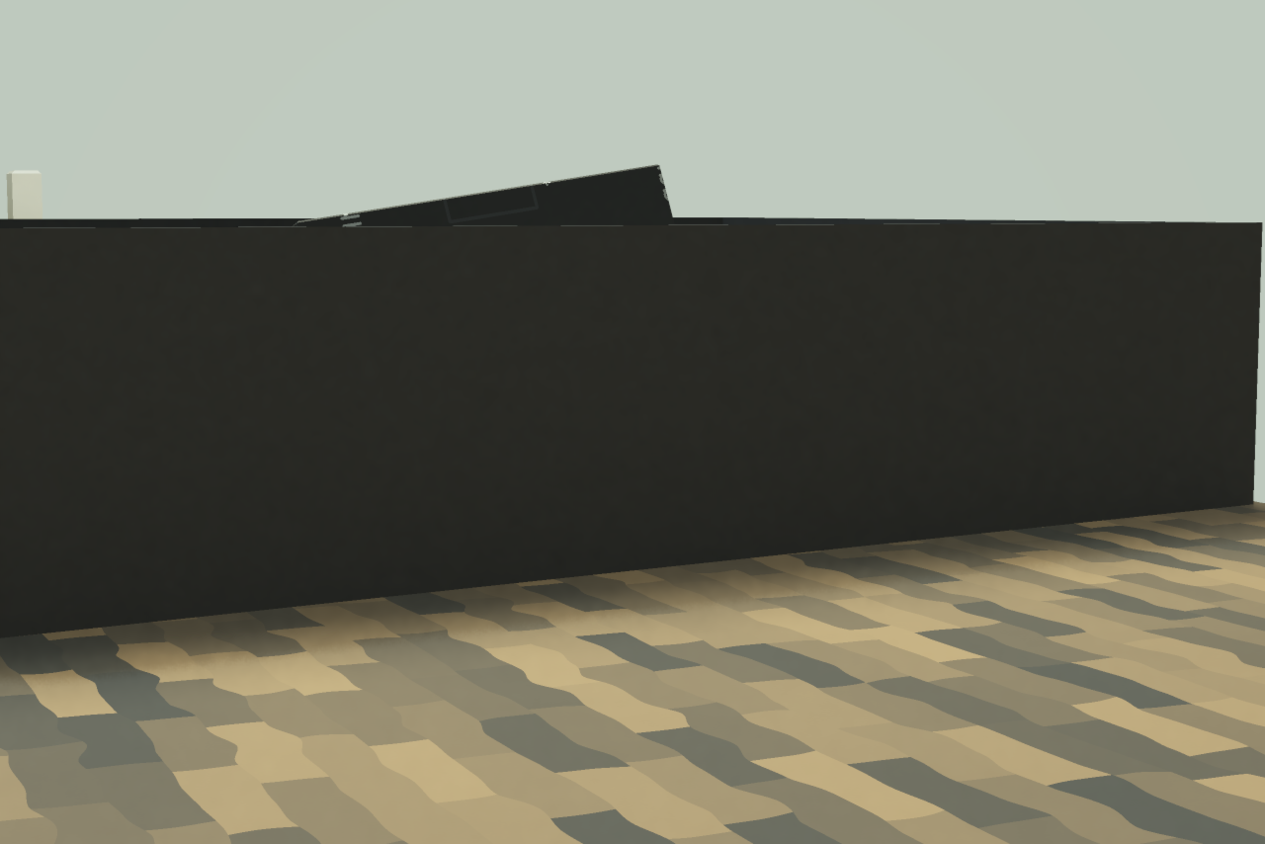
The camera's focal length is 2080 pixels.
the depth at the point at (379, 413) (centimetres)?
67.1 cm
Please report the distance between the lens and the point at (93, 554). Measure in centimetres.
62.5 cm
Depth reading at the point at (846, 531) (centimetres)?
77.6 cm
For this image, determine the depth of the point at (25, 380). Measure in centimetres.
61.0 cm
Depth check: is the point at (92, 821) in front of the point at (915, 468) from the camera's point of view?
yep
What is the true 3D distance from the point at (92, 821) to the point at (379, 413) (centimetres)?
25.7 cm
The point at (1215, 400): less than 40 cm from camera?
nope
